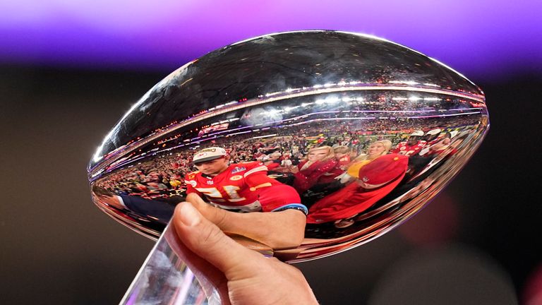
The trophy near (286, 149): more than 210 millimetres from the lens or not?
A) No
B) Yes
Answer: B
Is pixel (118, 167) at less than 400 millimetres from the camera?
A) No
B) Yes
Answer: A
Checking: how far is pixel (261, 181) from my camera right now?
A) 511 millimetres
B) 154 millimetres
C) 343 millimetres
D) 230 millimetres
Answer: A
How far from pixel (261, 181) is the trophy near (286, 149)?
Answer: 28 millimetres
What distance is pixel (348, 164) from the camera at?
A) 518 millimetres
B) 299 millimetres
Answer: A
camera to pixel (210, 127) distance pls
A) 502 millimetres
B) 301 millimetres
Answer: A
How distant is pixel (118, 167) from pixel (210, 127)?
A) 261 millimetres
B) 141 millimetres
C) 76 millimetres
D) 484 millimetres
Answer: C
